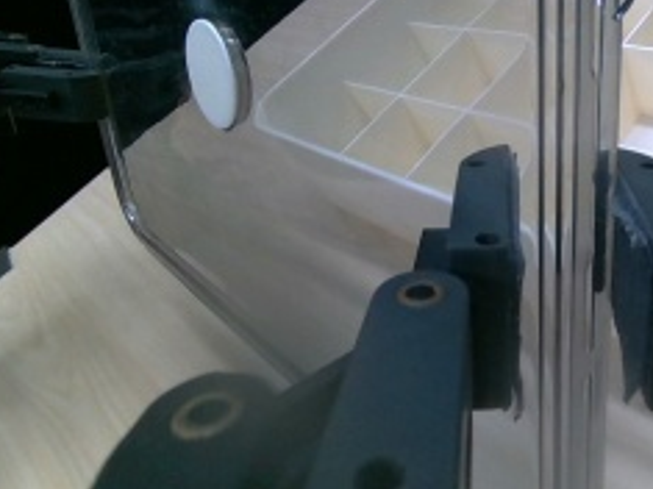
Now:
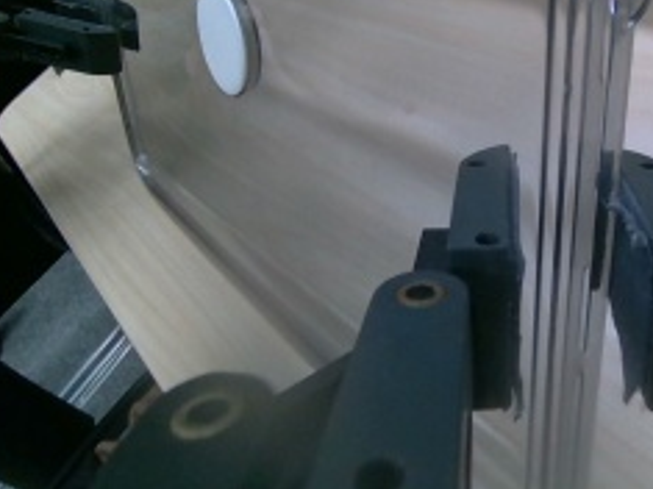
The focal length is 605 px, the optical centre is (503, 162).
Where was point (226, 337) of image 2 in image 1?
out of view
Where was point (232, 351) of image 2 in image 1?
out of view
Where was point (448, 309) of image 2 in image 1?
on the gripper
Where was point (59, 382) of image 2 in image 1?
out of view
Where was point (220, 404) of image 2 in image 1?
on the gripper
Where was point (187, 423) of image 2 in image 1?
on the gripper
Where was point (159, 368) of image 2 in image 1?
out of view
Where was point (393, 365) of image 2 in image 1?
on the gripper
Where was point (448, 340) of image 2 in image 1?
on the gripper
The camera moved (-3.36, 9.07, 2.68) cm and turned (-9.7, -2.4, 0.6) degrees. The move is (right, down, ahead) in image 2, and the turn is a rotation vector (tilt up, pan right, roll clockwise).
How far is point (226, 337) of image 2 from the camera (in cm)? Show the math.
In image 1: out of view, so can't triangulate
Estimated depth ≈ 23.8 cm
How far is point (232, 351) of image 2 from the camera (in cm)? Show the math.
In image 1: out of view, so can't triangulate
Estimated depth ≈ 23.2 cm
